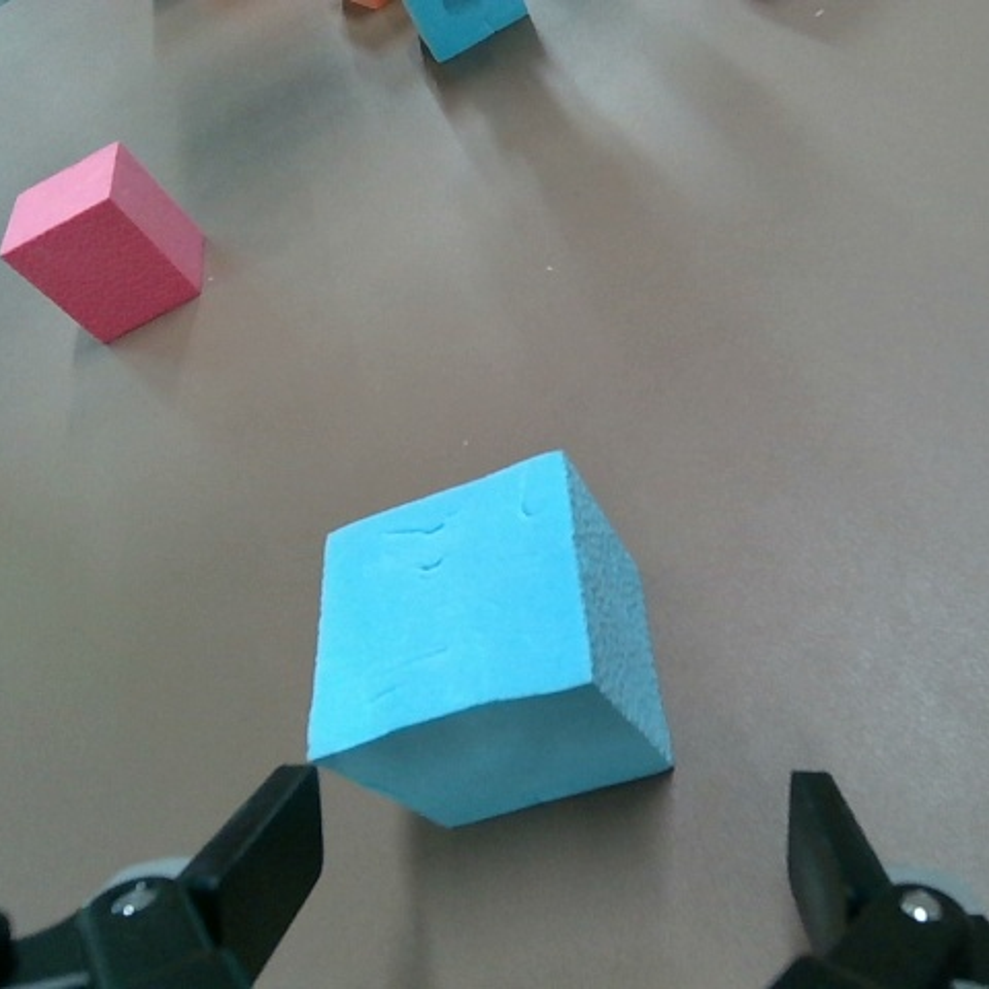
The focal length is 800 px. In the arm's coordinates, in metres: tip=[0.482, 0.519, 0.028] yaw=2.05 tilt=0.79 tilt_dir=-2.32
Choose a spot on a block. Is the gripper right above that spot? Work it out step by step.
Block: at (487, 641)
Where the gripper would land: (620, 829)
Gap right in the image ≈ -0.009 m
Gap up in the image ≈ 0.025 m
Image right, in the arm's axes = (cos(yaw), sin(yaw)) = (cos(2.05), sin(2.05)) = (-0.461, 0.887)
Image up, in the arm's axes = (-sin(yaw), cos(yaw)) = (-0.887, -0.461)
Move = gap right × image right + gap up × image up = -0.009 × (-0.461, 0.887) + 0.025 × (-0.887, -0.461) = (-0.018, -0.020) m
New position = tip + move = (0.482, 0.519) + (-0.018, -0.020) = (0.464, 0.499) m
Distance to move = √((-0.018)² + (-0.020)²) = 0.027 m
Lined up (within 0.02 m)? 0.027 ≥ 0.02, so no
